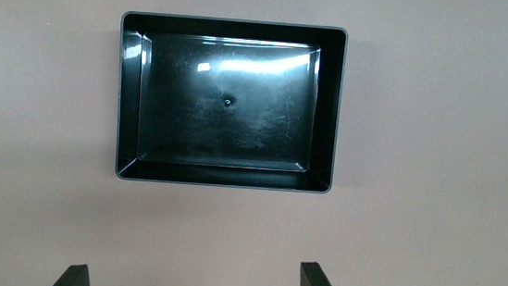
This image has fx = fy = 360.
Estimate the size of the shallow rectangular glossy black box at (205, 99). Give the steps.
Physical size ≈ 33.1 cm
Edges: (120, 94), (337, 109)
Size in pixels = √((337 - 120)² + (109 - 94)²) = 218 px
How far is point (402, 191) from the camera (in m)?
0.632
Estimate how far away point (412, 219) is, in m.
0.638
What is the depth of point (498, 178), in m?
0.627
